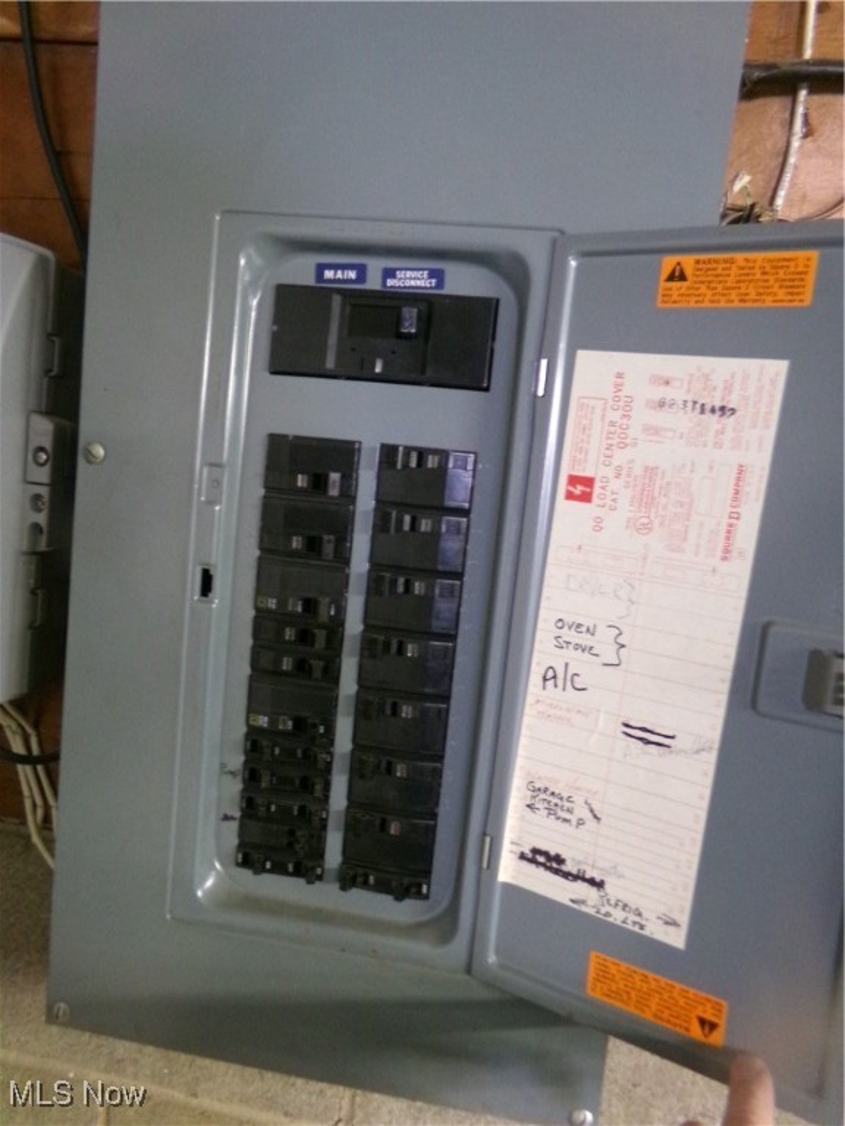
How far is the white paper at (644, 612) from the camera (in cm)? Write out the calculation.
Edges: (681, 357), (583, 912)
Physical size ≈ 31.0 cm
Size in pixels = √((681 - 583)² + (912 - 357)²) = 564 px
Focal length ≈ 780 px
Depth = focal length · physical size / size in pixels = 780 · 31.0 / 564 = 42.9 cm
